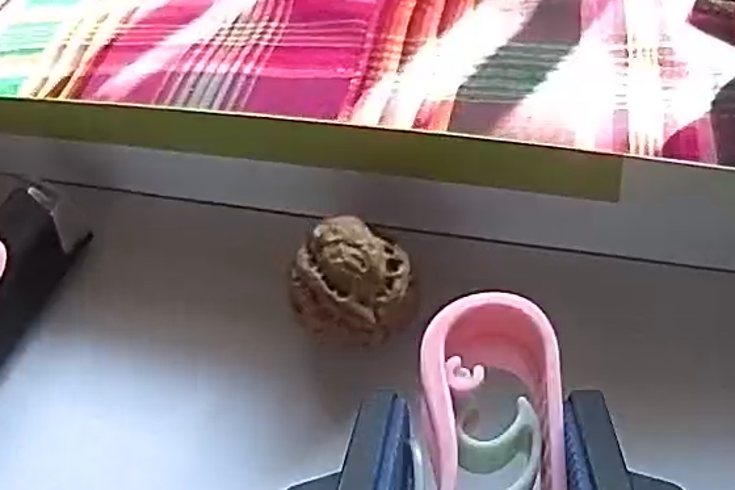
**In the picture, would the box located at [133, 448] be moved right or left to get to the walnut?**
Right.

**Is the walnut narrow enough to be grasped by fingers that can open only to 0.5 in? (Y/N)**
N.

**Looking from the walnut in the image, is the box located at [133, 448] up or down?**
Down.

